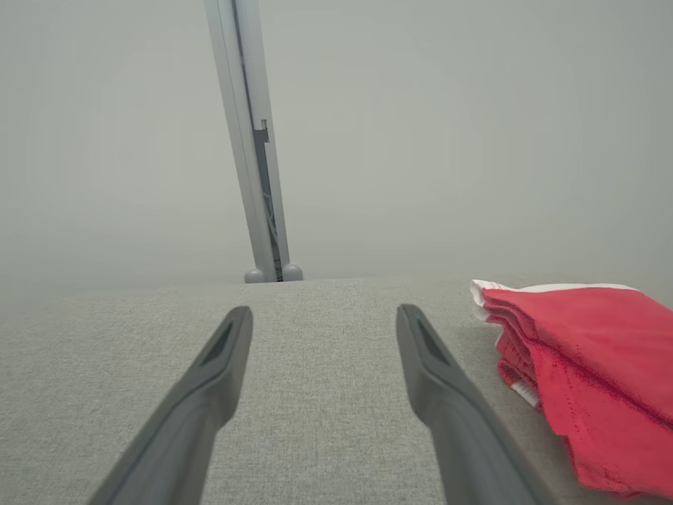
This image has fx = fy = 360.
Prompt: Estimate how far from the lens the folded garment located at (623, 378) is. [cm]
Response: 18.0 cm.

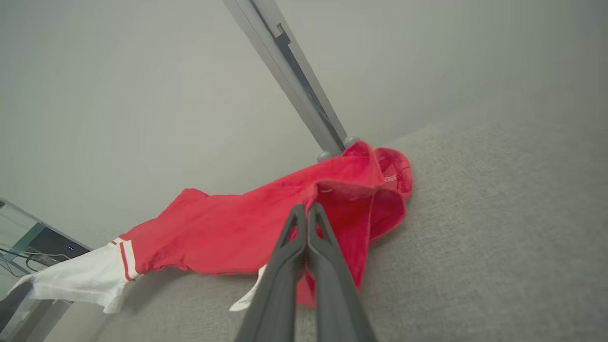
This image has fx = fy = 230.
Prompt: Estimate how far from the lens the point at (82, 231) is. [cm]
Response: 80.0 cm.

